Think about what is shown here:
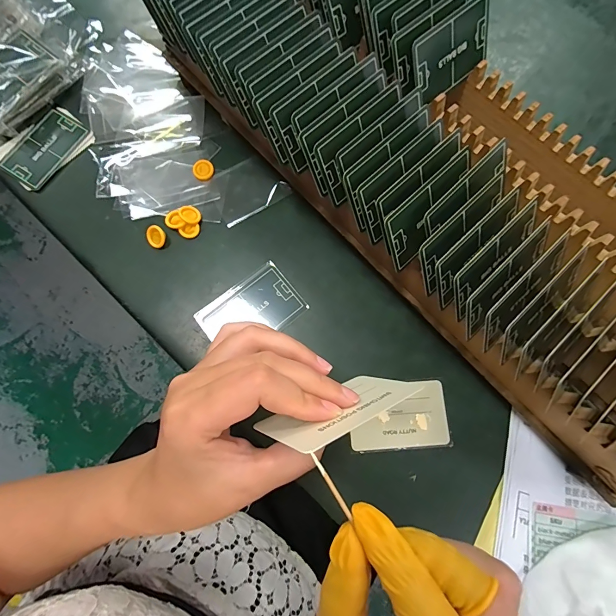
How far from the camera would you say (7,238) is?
3.731ft

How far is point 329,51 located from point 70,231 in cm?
28.2

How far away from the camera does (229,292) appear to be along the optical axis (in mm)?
317

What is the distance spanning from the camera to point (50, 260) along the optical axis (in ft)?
3.622

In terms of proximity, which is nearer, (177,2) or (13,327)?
(177,2)

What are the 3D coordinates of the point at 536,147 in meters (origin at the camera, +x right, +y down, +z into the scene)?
(0.193, -0.135, 0.287)

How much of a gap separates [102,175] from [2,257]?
1121 mm

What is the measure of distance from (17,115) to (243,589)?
510mm

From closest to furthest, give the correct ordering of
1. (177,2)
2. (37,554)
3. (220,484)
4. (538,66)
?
1. (220,484)
2. (37,554)
3. (177,2)
4. (538,66)

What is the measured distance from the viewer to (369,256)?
1.016ft

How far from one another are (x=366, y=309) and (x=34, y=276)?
1230 mm

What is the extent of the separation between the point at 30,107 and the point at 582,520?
63.4 cm

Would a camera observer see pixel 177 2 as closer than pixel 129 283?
Yes

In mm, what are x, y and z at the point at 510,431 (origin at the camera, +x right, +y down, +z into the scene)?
(175, 107, 294)

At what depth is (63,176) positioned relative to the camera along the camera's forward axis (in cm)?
34.5

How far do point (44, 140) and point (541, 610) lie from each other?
0.602 m

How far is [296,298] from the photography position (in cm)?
31.8

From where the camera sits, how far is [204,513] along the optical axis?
0.179m

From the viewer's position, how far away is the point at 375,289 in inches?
12.54

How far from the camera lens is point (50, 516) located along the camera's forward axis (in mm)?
218

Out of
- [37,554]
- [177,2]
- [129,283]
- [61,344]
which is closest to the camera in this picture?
[37,554]

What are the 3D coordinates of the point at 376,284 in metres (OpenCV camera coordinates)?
(0.064, -0.022, 0.319)

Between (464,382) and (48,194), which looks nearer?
(464,382)
